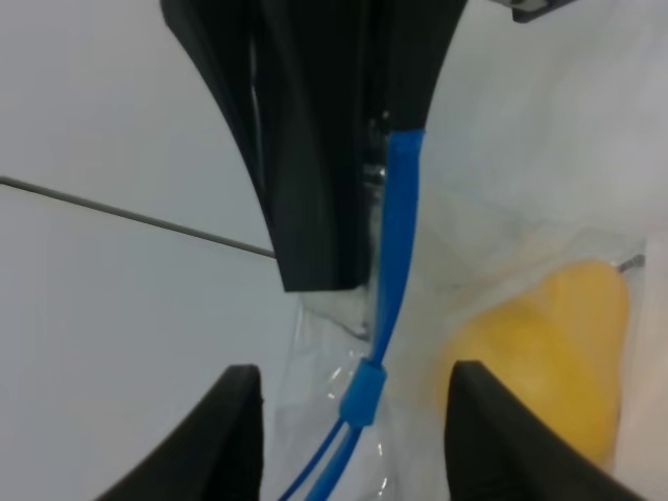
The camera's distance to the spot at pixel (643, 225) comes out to 32.5 cm.
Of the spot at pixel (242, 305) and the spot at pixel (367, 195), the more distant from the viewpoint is the spot at pixel (242, 305).
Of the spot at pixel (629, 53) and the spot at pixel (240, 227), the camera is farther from the spot at pixel (240, 227).
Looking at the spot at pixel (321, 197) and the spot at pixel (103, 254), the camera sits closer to the spot at pixel (321, 197).
